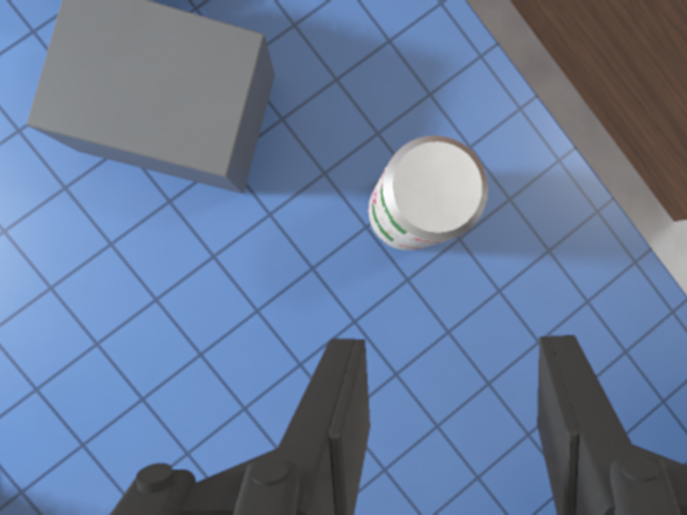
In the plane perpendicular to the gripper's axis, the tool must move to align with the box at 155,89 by sixteen centimetres left and three centimetres up.
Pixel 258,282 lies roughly thirty-five centimetres from the fingertips.
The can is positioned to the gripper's left.
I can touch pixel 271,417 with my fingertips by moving twelve centimetres left, eighteen centimetres down and twenty-nine centimetres forward.
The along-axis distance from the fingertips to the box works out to twenty-seven centimetres.
